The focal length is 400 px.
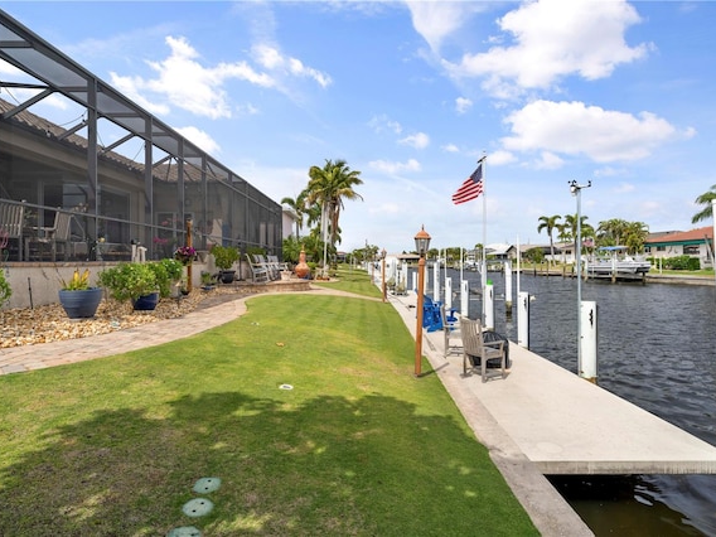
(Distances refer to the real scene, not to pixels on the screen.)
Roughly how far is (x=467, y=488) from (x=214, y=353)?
4.47m

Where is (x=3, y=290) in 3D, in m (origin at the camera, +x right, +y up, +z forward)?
(-6.10, -0.38, 6.95)

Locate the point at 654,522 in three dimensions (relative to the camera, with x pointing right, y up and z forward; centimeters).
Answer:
(325, -278, 443)

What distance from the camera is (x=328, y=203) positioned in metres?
42.3

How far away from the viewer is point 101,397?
4441mm

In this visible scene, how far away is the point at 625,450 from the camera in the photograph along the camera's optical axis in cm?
472

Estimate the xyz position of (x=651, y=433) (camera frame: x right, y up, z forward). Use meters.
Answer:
(3.80, -2.13, 5.26)

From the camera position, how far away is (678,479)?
5375 mm

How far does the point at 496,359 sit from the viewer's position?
26.5 ft

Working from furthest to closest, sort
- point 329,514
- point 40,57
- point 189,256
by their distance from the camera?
point 189,256 > point 40,57 > point 329,514

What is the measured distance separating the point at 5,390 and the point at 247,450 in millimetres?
2890

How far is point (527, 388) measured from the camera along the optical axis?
7.09 meters

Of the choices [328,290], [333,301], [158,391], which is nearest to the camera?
[158,391]

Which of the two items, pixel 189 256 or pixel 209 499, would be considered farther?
pixel 189 256

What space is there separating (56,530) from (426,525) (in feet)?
8.12

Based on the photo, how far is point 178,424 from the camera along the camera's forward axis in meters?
4.07

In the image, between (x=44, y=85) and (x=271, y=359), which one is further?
(x=44, y=85)

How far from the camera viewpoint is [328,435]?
4.26 meters

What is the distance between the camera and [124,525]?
267cm

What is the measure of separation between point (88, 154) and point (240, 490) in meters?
12.0

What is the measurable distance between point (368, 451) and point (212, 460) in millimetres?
1465

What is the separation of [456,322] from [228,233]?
42.0 ft

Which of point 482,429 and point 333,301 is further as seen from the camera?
point 333,301
